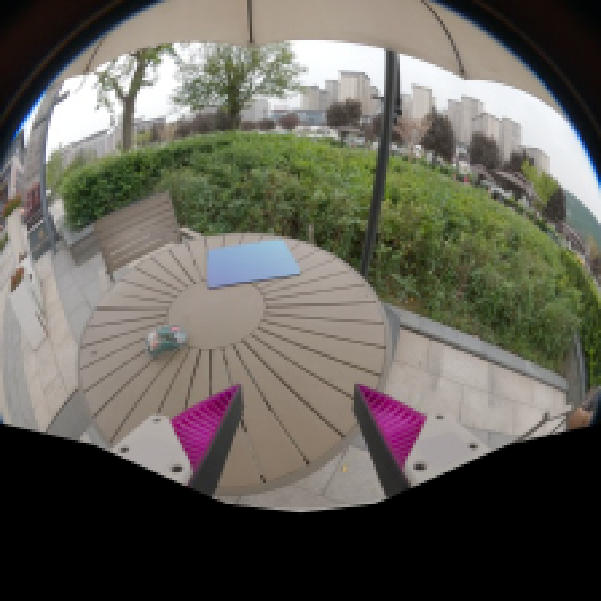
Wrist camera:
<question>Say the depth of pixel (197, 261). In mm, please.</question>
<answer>approx. 677 millimeters</answer>
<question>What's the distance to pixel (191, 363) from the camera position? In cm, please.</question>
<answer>approx. 41.1 centimeters</answer>
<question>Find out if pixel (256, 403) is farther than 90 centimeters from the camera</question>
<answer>nope</answer>
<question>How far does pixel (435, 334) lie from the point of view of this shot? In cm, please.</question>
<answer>approx. 149.6 centimeters</answer>
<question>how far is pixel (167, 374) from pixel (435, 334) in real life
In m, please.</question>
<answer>approx. 1.669 meters</answer>
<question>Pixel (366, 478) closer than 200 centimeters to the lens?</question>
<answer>yep</answer>
